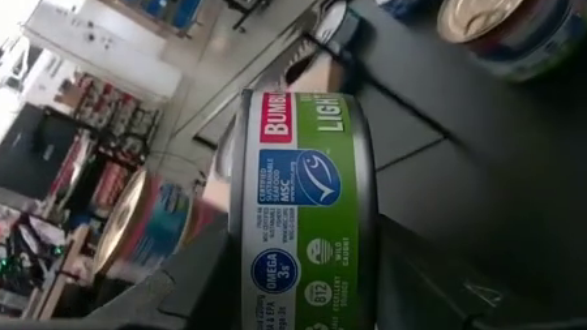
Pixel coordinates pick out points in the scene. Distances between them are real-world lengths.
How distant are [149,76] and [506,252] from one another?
5.537 meters

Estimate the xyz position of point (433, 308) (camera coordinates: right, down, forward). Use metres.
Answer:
(0.022, 0.023, 0.070)

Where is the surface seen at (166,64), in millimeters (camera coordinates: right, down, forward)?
(-1705, -1340, 5509)

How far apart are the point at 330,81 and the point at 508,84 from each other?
0.540 ft

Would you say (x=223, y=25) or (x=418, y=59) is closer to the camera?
(x=418, y=59)

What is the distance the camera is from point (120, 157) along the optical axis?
3.224 meters

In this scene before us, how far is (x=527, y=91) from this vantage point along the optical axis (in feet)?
1.182

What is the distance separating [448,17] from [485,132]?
0.340 ft

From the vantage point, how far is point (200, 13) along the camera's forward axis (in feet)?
18.327

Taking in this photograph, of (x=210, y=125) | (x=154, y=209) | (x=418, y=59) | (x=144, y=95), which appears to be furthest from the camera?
(x=144, y=95)

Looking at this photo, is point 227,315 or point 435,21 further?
point 435,21

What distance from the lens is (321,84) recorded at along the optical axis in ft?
1.105

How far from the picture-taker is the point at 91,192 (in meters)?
3.020

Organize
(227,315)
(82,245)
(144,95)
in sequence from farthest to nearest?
(144,95)
(82,245)
(227,315)

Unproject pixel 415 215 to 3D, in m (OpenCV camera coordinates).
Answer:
(0.112, 0.047, 0.400)

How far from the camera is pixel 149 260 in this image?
0.304 metres

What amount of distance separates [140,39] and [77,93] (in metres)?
1.064

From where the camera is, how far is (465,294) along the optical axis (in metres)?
0.067

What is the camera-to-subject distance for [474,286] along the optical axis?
0.230ft

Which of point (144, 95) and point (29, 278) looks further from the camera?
point (144, 95)

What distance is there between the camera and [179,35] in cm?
557.7

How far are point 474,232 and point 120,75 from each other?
543.3 cm

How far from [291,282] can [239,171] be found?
0.089 ft
